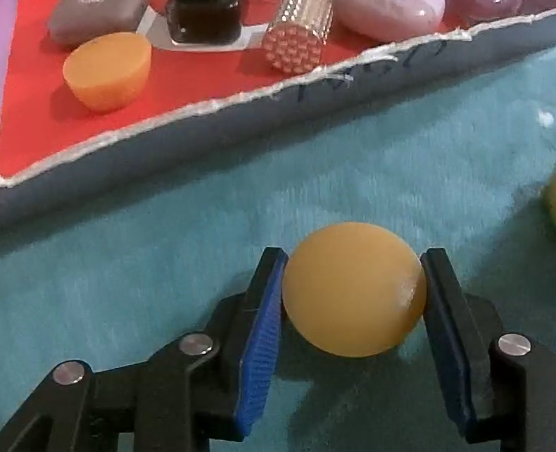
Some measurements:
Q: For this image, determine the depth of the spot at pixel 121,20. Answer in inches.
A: It's about 6.8 inches away.
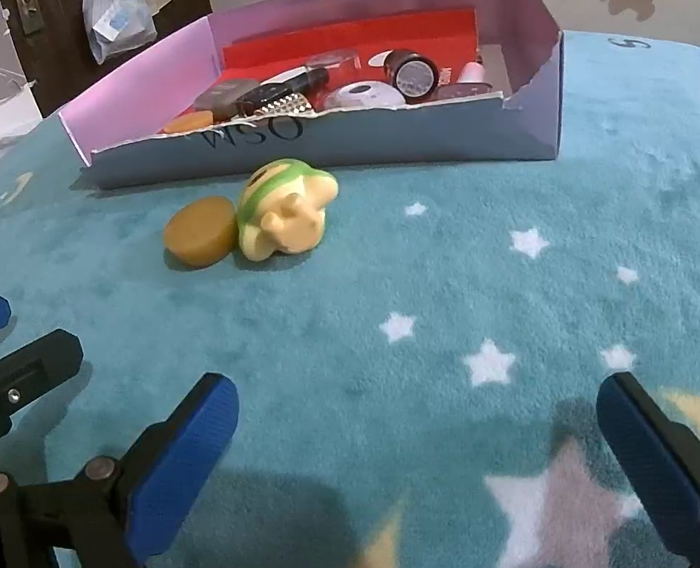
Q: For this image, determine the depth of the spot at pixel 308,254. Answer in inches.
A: It's about 7.3 inches away.
